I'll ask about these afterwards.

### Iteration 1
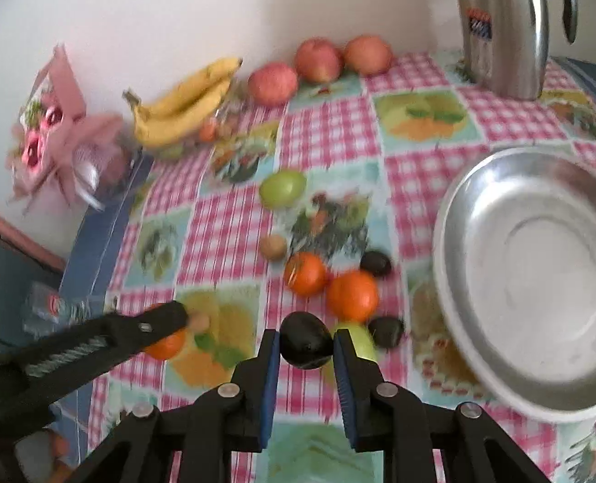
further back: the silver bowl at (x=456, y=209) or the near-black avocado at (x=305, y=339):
silver bowl
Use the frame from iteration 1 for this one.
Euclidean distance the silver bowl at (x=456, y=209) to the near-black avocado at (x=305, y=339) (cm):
16.5

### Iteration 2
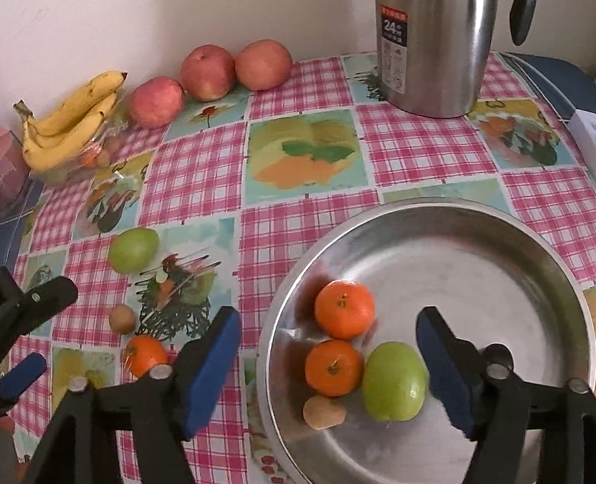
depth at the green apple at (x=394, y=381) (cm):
15.5

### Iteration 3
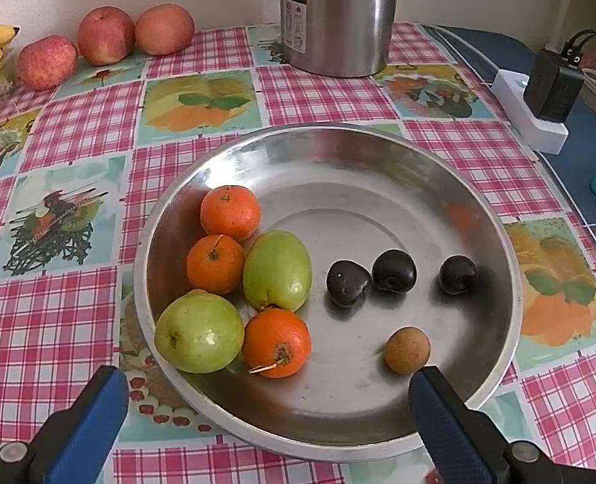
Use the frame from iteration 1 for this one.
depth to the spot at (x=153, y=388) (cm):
25.7
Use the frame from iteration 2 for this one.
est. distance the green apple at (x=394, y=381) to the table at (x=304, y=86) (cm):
35.0
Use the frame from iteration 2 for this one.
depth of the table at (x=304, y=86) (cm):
35.7
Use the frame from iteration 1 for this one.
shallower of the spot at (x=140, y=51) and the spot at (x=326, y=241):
spot at (x=326, y=241)
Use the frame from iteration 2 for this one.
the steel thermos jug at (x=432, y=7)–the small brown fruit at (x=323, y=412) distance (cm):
33.0
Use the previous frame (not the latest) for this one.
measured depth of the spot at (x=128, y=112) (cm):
37.7
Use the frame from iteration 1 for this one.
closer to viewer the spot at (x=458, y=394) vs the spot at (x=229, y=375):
spot at (x=458, y=394)
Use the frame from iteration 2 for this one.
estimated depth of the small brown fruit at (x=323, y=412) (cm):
16.7
